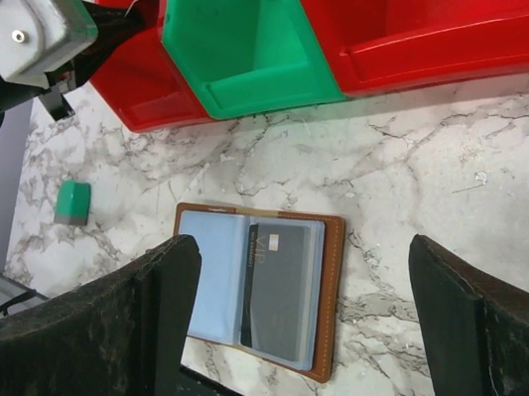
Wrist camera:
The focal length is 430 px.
> is the gripper right of the grey credit card @ x=275, y=270
(Y/N)
Y.
> The grey credit card @ x=275, y=270: how far in front of the fingers, along the direction the hand points? (Unit: m) Round it.
0.06 m more.
